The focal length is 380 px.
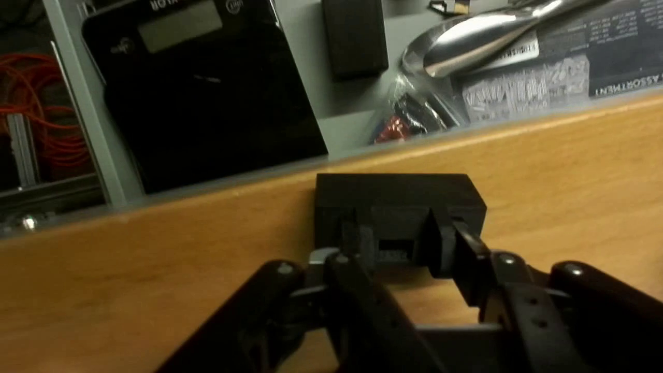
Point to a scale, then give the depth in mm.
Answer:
(207, 103), 304 mm

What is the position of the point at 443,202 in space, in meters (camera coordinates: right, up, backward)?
(0.048, -0.006, -0.166)

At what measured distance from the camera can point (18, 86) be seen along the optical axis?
109.3cm

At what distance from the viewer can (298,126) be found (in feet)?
1.019

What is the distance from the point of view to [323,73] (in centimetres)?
33.9

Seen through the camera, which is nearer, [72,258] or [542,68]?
[72,258]

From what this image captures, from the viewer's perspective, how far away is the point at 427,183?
0.181 m

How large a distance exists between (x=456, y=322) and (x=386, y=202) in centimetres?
10.3

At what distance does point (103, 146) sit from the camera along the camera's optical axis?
0.298 metres

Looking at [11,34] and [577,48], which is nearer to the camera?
[577,48]

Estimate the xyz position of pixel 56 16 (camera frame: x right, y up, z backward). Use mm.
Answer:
(-204, 126, -280)

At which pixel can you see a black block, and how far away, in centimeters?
(402,190), 17.4 centimeters

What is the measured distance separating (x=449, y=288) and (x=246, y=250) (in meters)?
0.118

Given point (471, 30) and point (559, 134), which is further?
point (471, 30)

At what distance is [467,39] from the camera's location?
0.292 meters

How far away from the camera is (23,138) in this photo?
110.3cm

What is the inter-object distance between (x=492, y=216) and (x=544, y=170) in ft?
0.120

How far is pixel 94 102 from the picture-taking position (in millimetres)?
293

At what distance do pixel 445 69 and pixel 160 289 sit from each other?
0.249 metres
